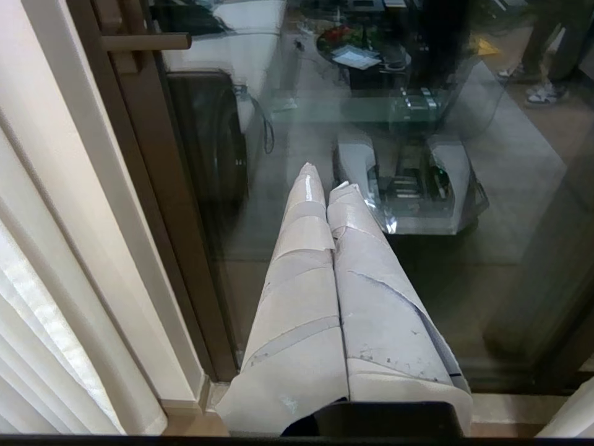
Please report the distance between the lens and the brown bar handle near column 145, row 41. (in m) A rough figure will do. 0.47
Seen from the camera, which is farther off, the spot at pixel column 576, row 180 or the spot at pixel column 555, row 392? spot at pixel column 555, row 392
Which sits in front relative to the camera, the spot at pixel column 276, row 172 or the spot at pixel column 487, row 421? spot at pixel column 276, row 172
How far is the spot at pixel column 555, row 392 to the spot at pixel column 560, row 378? (in m) A rough figure will do. 0.07
Find the distance between the brown bar handle near column 145, row 41 and the spot at pixel column 576, row 180. (in m) A rough figure will do. 0.71
How far back from the lens is the spot at pixel column 560, row 378? (in m) A rough figure will do. 1.13
how far away is the spot at pixel column 98, row 70 from the camera in this shot
(in m) A rough figure will do. 0.55
Let me know whether the spot at pixel column 247, row 220 is farther from the camera than 0.59 meters. Yes
